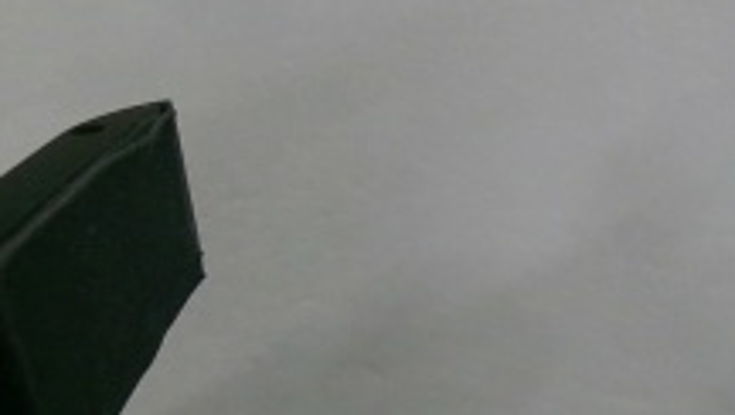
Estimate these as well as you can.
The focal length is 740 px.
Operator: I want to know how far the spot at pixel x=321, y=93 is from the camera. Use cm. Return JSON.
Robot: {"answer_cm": 15.7}
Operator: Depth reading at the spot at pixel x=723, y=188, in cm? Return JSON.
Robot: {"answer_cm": 14.3}
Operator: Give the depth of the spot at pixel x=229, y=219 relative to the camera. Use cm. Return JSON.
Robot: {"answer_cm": 14.3}
